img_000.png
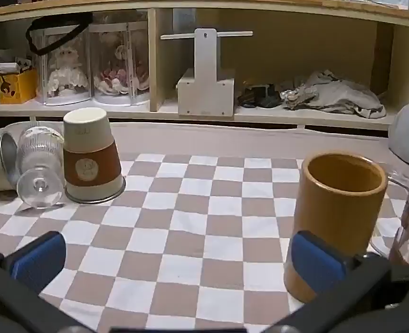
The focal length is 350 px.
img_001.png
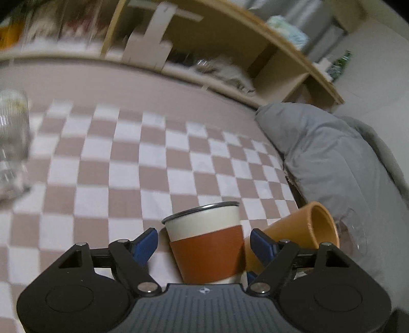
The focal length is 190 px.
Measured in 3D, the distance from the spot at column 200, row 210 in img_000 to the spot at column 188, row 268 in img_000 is 0.099 meters.
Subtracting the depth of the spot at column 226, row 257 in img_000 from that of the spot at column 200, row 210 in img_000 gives 0.071 meters.
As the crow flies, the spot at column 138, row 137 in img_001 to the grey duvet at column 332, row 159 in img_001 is 0.525 meters.
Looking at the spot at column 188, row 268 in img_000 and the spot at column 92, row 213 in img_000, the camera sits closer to the spot at column 188, row 268 in img_000.
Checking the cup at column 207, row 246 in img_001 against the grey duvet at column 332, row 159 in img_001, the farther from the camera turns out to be the grey duvet.
